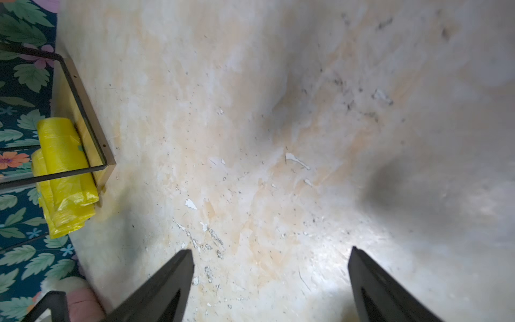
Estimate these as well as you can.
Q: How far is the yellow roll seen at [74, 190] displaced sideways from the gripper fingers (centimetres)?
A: left: 32.7 centimeters
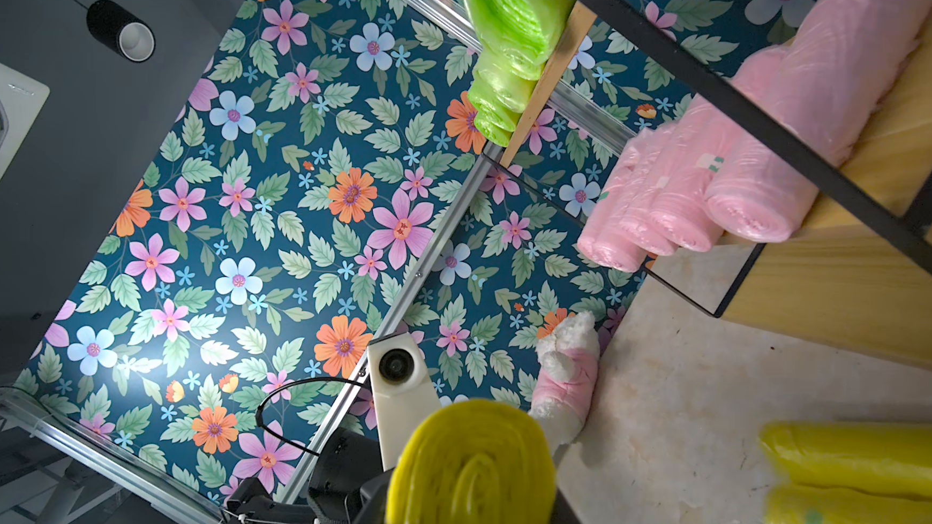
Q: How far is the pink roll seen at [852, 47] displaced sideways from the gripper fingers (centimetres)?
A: right: 20.9 centimeters
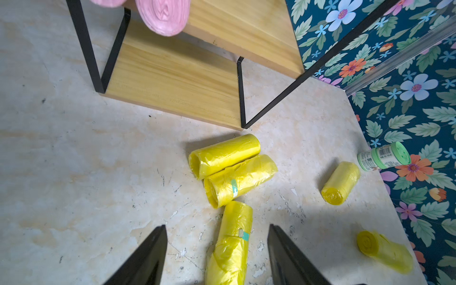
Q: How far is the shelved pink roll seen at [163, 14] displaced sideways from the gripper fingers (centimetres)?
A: left: 4.6 centimeters
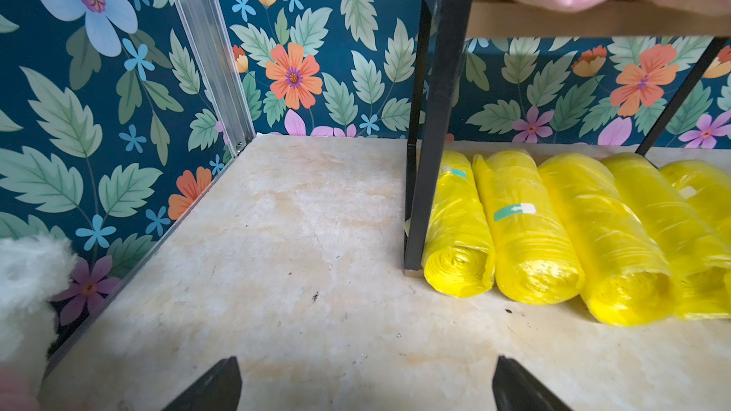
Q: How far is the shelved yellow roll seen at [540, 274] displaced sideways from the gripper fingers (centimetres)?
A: right: 11.3 centimeters
